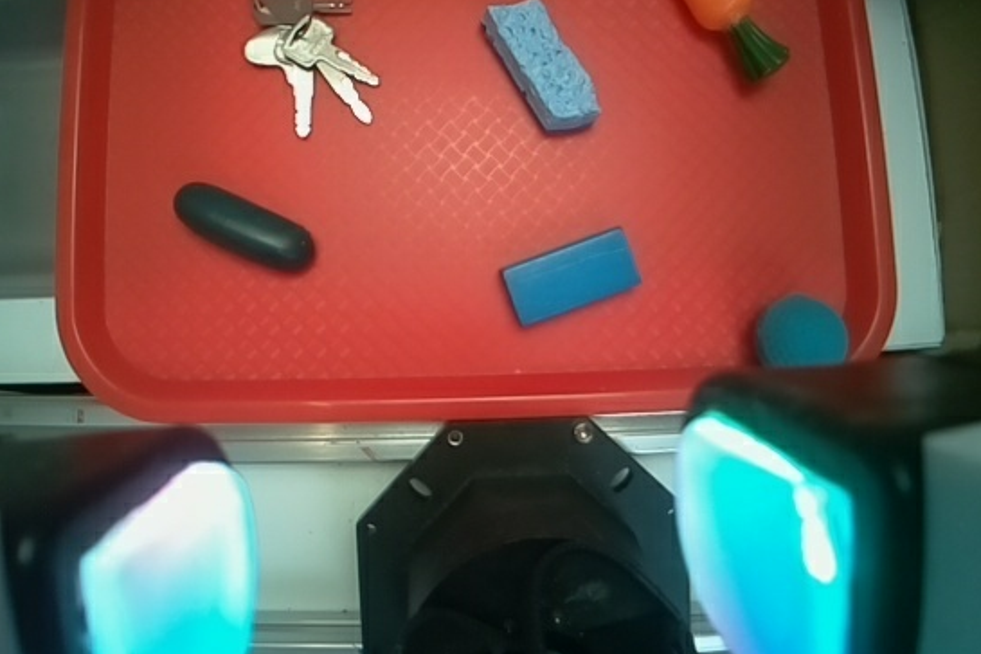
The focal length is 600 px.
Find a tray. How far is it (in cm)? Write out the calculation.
Position in the image: (425, 299)
Opposite edges: (62, 131), (877, 115)
Span in pixels = √((877 − 62)² + (131 − 115)²) = 815 px
Real span ≈ 41.1 cm
Distance from the camera = focal length × real span / span in pixels = 600 × 41.1 / 815 = 30.3 cm
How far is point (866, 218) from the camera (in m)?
0.297
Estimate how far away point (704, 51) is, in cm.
30.6
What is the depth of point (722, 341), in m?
0.295
